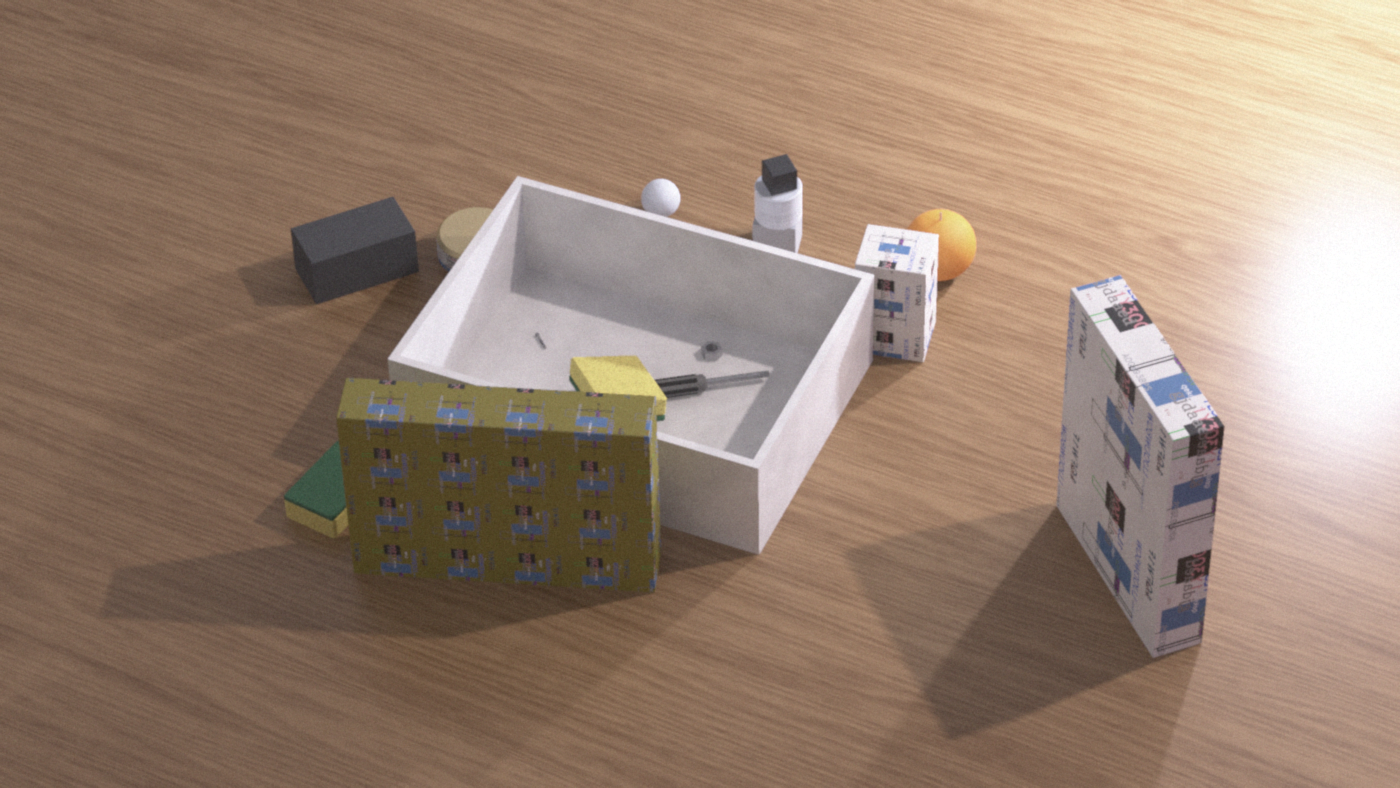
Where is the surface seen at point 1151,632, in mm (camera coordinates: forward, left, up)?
(3751, -430, -227)

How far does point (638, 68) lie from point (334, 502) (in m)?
0.766

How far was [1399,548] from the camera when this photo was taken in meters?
3.864

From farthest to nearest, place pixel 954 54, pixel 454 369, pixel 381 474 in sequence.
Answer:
pixel 954 54
pixel 454 369
pixel 381 474

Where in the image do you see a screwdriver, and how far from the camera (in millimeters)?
(700, 382), 4022 millimeters

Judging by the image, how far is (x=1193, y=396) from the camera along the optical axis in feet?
11.821

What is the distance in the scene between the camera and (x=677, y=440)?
382.0cm

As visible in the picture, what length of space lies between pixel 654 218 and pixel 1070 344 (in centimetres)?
51.9

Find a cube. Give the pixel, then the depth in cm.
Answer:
(779, 174), 410.8 cm

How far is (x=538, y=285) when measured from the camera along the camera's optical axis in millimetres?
4157

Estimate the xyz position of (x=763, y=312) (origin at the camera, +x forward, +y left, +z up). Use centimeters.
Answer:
(407.5, -6.6, 8.4)

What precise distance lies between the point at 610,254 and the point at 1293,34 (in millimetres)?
871

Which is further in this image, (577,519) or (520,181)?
(520,181)

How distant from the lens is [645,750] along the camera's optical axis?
12.118 ft

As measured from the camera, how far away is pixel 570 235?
4118 mm

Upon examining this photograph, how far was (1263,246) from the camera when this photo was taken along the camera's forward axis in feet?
13.733

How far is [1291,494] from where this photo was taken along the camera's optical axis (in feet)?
12.861

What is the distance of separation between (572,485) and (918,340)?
480mm

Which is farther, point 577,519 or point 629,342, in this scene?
point 629,342
